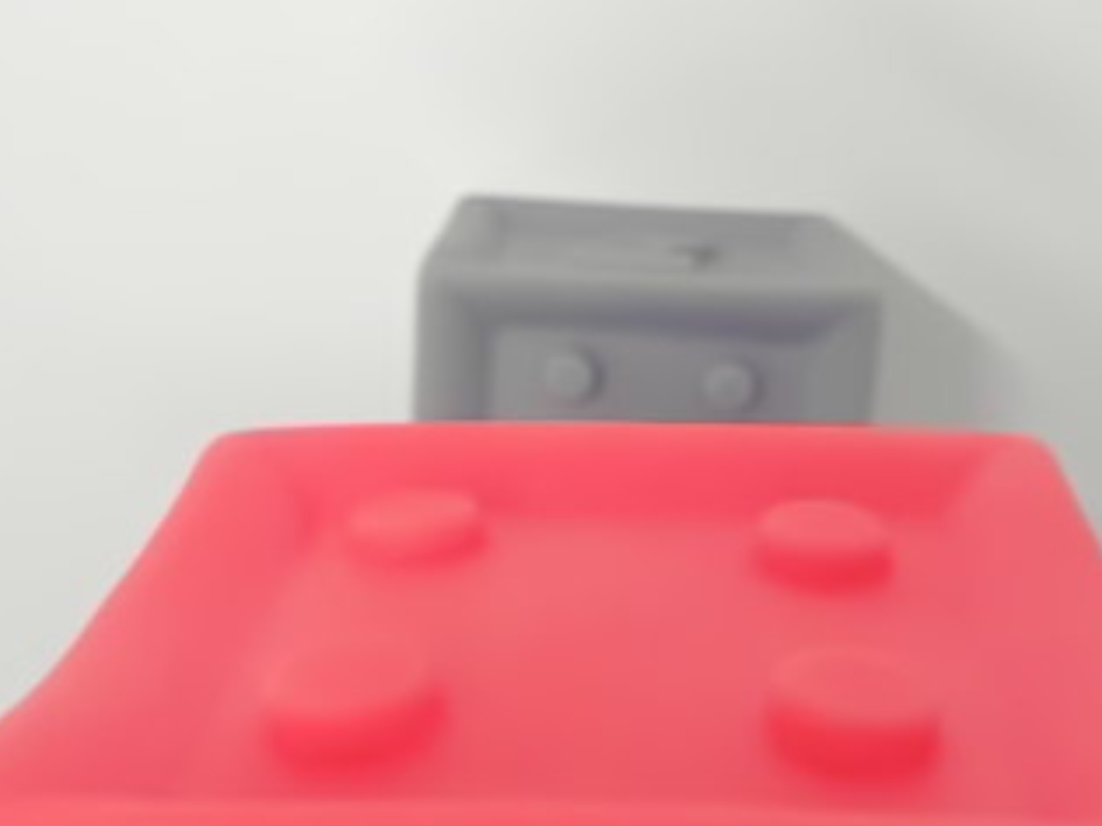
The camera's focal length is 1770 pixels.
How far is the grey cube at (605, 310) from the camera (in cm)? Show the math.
True size ~ 5.3 cm
Opposite edges: (422, 309), (880, 313)
Size in pixels = sqrt((880 - 422)**2 + (313 - 309)**2) = 458 px
Distance from the camera = focal length * true size / size in pixels = 1770 * 5.3 / 458 = 20.5 cm
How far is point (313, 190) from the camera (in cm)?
25.4
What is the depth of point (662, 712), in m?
0.082
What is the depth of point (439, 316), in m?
0.204
